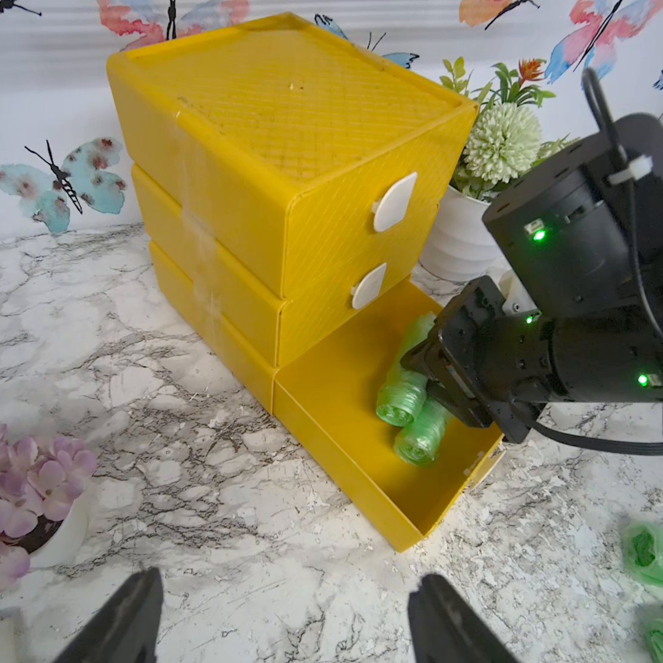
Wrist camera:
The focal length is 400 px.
The TCP, moving up or down in the tool frame to center on the yellow chest at pixel 263,123, needs to go four inches up.
Compared with the jaws, the yellow chest at pixel 263,123 is off to the left.
Along the tool axis, the yellow chest at pixel 263,123 sits beyond the tool tip by nine inches.
